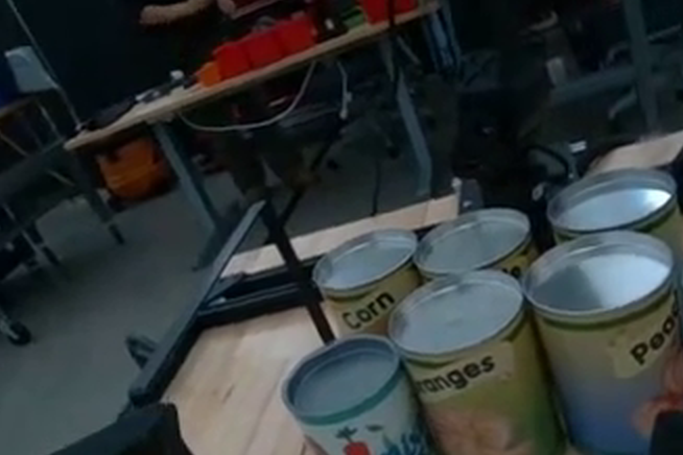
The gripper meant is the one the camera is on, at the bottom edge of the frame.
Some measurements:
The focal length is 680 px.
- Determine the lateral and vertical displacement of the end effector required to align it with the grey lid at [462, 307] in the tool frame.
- 33 millimeters to the right, 48 millimeters down.
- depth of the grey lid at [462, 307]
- 331 millimeters.
